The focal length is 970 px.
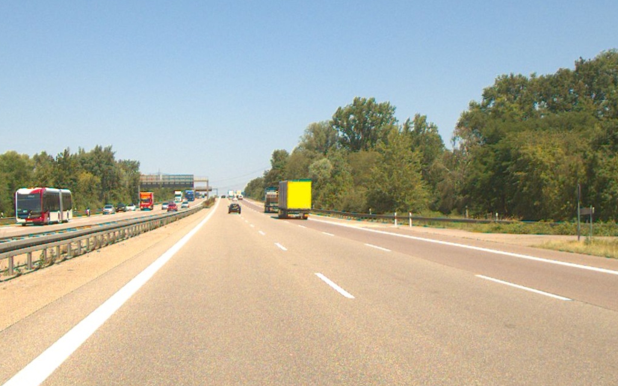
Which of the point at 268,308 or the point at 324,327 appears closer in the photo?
the point at 324,327

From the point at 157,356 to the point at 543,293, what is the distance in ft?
32.7

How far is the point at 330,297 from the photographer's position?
1630 centimetres

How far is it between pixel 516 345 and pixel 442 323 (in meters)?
2.04

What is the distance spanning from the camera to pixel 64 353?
9.92m

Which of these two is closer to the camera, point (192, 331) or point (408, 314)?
point (192, 331)

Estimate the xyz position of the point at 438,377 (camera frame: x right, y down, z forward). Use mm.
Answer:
(1174, 1599, 8871)

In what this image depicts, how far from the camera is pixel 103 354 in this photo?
981 cm

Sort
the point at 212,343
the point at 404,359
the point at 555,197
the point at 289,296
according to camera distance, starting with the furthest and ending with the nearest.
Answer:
1. the point at 555,197
2. the point at 289,296
3. the point at 212,343
4. the point at 404,359

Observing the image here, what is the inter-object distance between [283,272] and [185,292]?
578 cm

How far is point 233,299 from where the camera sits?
15968 millimetres

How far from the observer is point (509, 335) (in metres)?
12.0

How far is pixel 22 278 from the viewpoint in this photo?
1992 centimetres

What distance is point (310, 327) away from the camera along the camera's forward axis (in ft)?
40.4

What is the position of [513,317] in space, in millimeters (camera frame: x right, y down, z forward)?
(2921, 1692, 14090)

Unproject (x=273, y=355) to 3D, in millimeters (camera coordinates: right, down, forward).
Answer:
(-370, 1604, 10068)

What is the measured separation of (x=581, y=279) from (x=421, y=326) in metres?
9.94

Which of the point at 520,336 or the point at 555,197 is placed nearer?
the point at 520,336

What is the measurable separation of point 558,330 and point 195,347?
192 inches

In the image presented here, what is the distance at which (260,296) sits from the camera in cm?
1650

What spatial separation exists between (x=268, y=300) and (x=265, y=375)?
22.8 ft

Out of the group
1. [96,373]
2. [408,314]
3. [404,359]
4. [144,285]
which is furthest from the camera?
[144,285]

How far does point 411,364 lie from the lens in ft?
31.6
